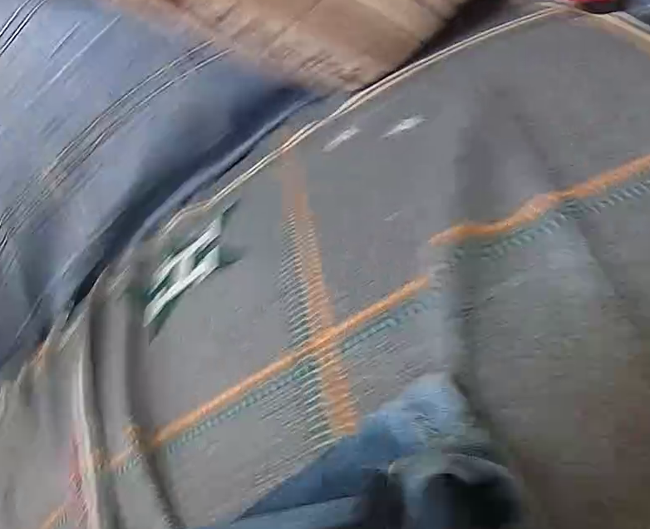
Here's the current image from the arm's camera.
Which has the larger depth value, the spot at pixel (610,407) or the spot at pixel (327,46)?

the spot at pixel (327,46)

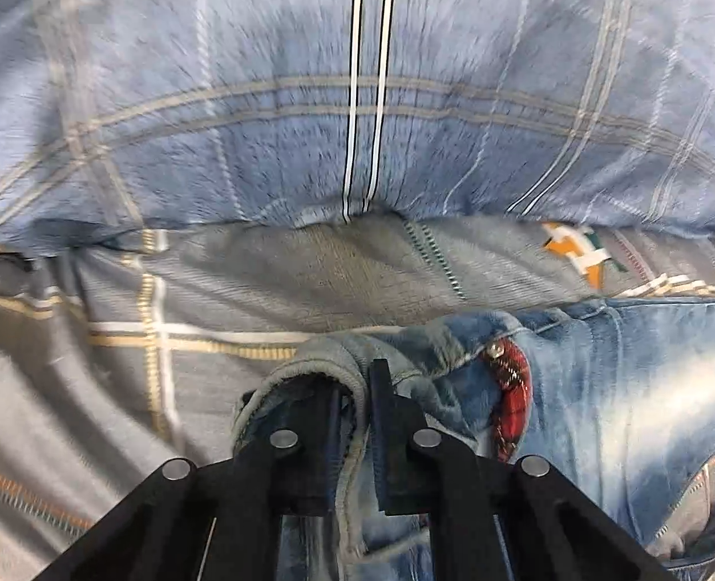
Which has the larger depth value, the spot at pixel (141,120) or the spot at pixel (122,226)?

the spot at pixel (122,226)

